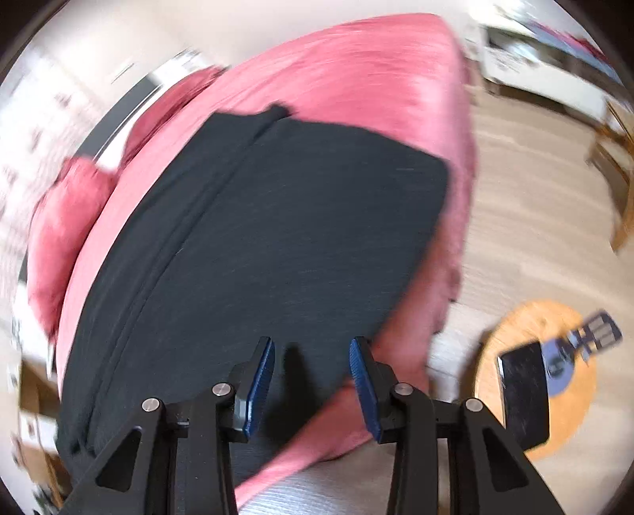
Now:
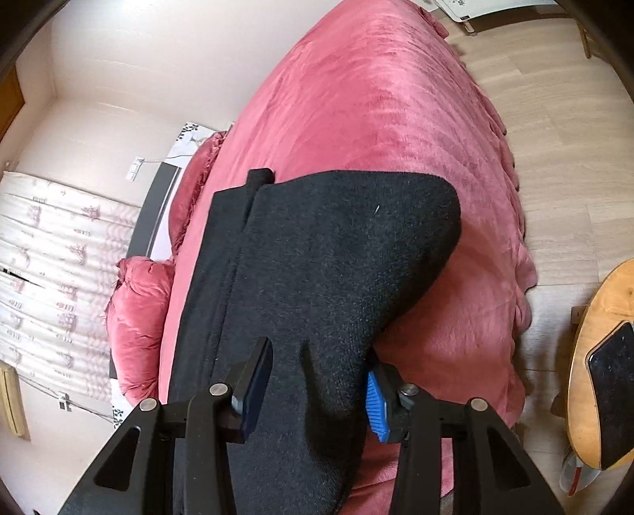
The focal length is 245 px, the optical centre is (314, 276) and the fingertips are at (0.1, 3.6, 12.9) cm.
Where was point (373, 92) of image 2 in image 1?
[409, 96]
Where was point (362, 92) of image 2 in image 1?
[401, 92]
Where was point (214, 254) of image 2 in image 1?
[192, 165]
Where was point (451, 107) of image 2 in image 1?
[455, 136]
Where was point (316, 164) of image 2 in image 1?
[354, 119]
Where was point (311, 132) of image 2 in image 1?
[349, 98]
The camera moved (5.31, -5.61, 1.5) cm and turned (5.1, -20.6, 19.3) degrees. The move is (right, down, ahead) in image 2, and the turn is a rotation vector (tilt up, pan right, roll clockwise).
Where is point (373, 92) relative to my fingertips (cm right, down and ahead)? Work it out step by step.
In image 1: (409, 96)
Lens distortion: large, but it mostly cancels out here
Without the rotation = (409, 96) rotated by (-5.1, 20.6, -19.3) degrees = (442, 62)
Disparity in x = 442 - 373 = 69 px
Pixels from centre = 442 - 314 = 128 px
Depth = (focal length * move right - pixels from centre * move ahead) / disparity = (245 * 5.31 - 128 * 1.5) / 69 = (1300.95 - 192) / 69 = 1108.95 / 69 = 16.1 cm
Right of the camera ≈ 5.1 cm
Down from the camera ≈ -15.7 cm
From the fingertips = (right, down, depth) - fingertips = (5.1, -15.7, 16.1) - (0.1, 3.6, 12.9) = (5.0, -19.3, 3.2) cm
Would the fingertips close on that exact spot? no
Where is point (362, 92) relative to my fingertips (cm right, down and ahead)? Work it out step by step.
In image 1: (401, 92)
Lens distortion: large, but it mostly cancels out here
Without the rotation = (401, 92) rotated by (-5.1, 20.6, -19.3) degrees = (431, 64)
Disparity in x = 431 - 362 = 69 px
Pixels from centre = 431 - 314 = 117 px
Depth = (focal length * move right - pixels from centre * move ahead) / disparity = (245 * 5.31 - 117 * 1.5) / 69 = (1300.95 - 175.5) / 69 = 1125.45 / 69 = 16.3 cm
Right of the camera ≈ 4.1 cm
Down from the camera ≈ -15.8 cm
From the fingertips = (right, down, depth) - fingertips = (4.1, -15.8, 16.3) - (0.1, 3.6, 12.9) = (4.0, -19.4, 3.4) cm
Would the fingertips close on that exact spot? no
